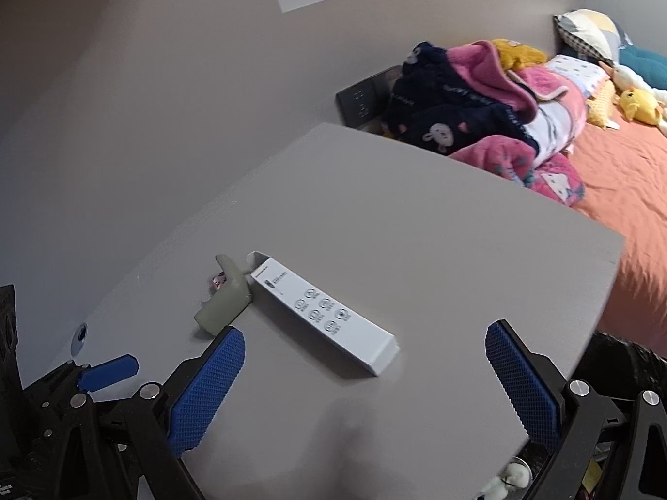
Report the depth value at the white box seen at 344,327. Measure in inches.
7.9 in
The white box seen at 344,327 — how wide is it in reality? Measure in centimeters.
2.6 cm
